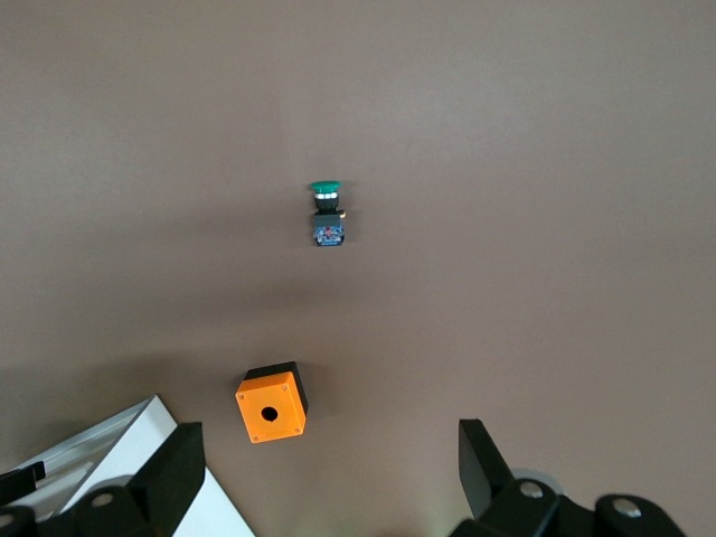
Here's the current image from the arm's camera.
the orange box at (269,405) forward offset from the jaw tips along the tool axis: 15.2 in
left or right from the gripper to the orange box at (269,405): left
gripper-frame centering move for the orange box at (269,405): left by 4.1 in, down by 6.4 in
